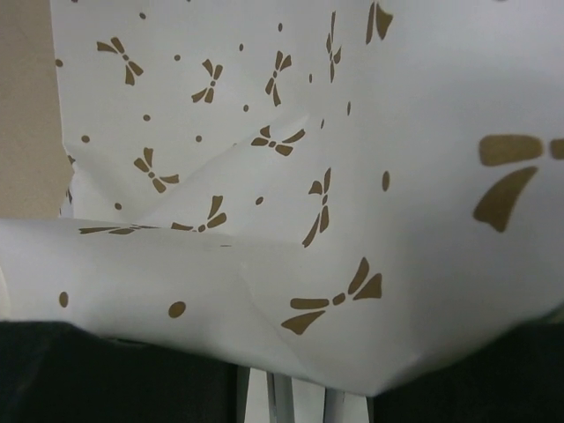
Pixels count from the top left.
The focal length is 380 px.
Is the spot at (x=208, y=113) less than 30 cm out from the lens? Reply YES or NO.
YES.
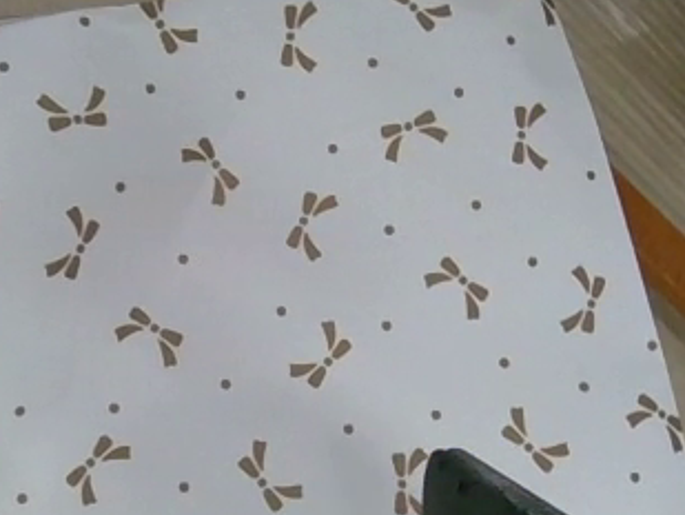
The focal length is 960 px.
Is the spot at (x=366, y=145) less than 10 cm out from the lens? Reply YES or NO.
NO.
